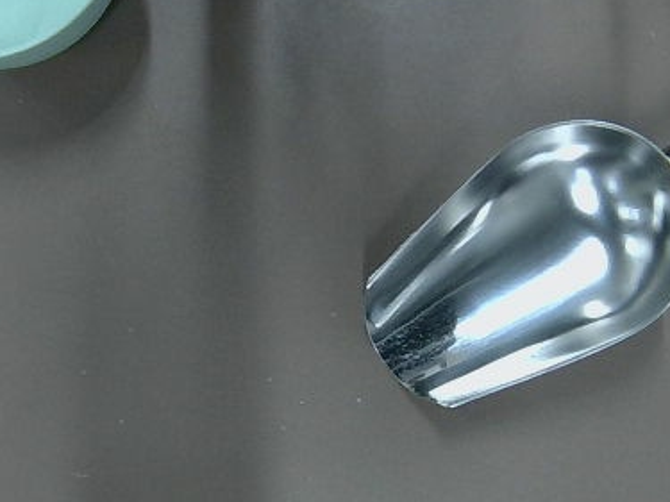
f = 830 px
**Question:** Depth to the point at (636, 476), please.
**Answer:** 0.386 metres

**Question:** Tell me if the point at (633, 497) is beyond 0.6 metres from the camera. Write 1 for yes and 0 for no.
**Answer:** 0

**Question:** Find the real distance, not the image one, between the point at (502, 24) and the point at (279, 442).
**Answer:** 0.231 metres

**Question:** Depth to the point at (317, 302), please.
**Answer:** 0.399 metres

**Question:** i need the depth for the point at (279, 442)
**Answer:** 0.389 metres

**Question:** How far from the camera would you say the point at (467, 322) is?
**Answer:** 0.379 metres

